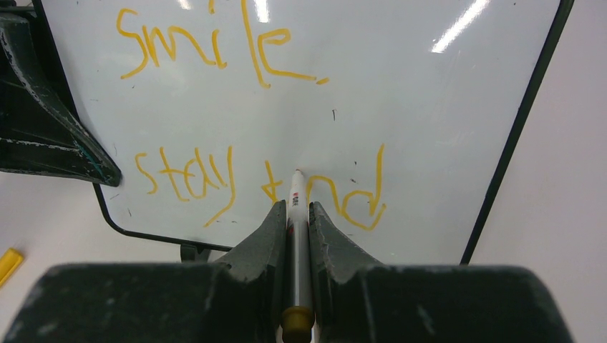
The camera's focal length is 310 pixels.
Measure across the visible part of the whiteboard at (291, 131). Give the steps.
True span ~ 30.5 cm
Opposite edges: (90, 131), (509, 131)
Apparent span = 509 - 90 = 419 px
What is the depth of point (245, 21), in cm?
18.8
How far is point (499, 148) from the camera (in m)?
0.202
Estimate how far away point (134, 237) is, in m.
0.292
